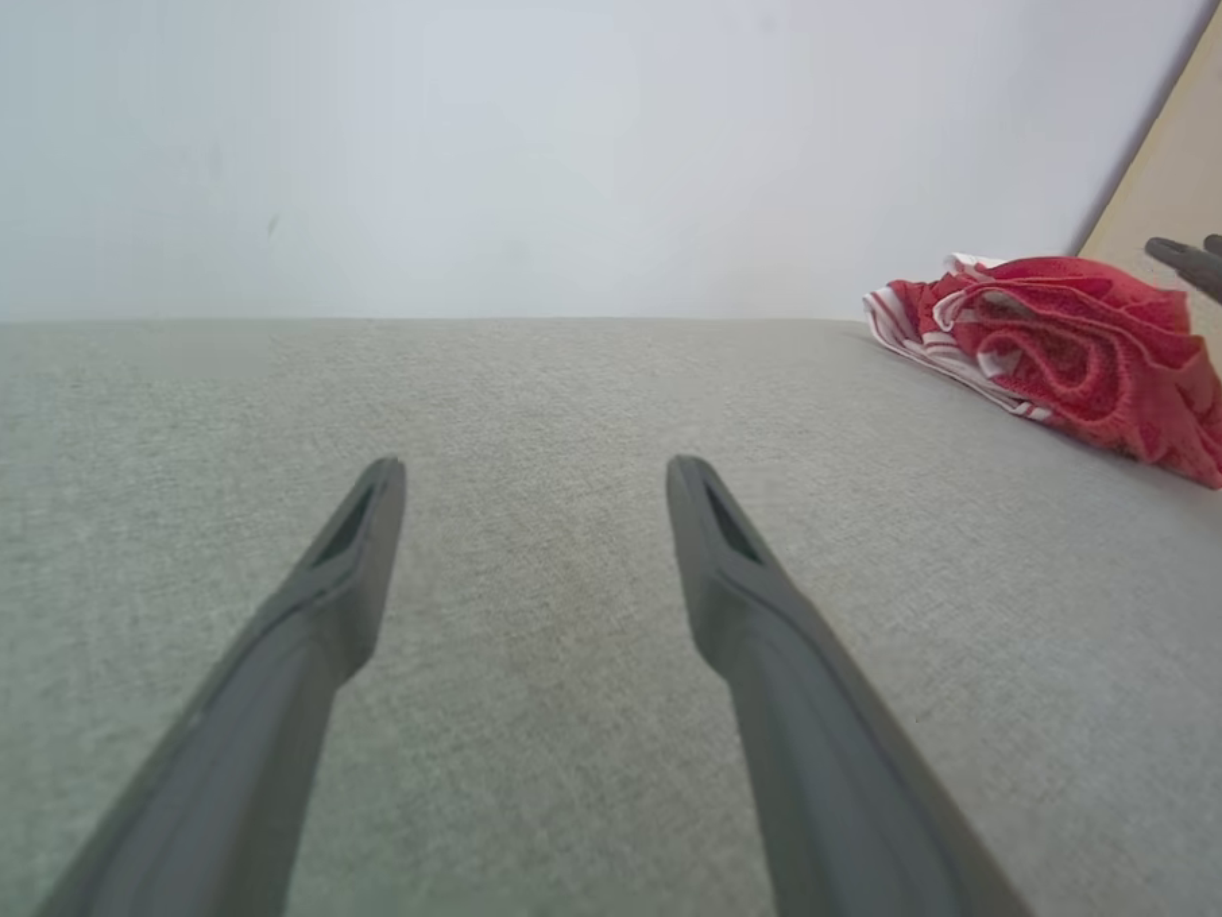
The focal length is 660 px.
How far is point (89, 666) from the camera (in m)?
0.105
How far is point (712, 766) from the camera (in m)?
0.116
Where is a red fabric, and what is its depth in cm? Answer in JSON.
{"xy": [1112, 362], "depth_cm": 32.8}
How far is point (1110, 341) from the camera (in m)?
0.329
